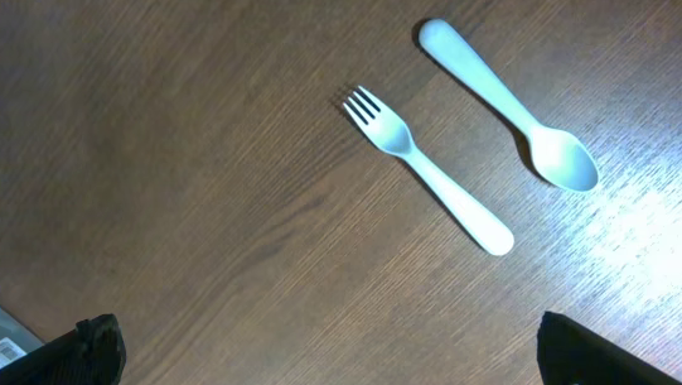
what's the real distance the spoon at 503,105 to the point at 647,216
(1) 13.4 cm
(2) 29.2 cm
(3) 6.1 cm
(1) 13.4 cm
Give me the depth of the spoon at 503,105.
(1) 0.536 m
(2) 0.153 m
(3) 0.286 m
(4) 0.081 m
(3) 0.286 m
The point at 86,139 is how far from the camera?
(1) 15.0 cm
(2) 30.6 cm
(2) 30.6 cm
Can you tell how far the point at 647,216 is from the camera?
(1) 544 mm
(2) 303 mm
(2) 303 mm
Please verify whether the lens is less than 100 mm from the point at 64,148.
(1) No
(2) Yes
(1) No
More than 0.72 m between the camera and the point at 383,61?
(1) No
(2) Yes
(1) No
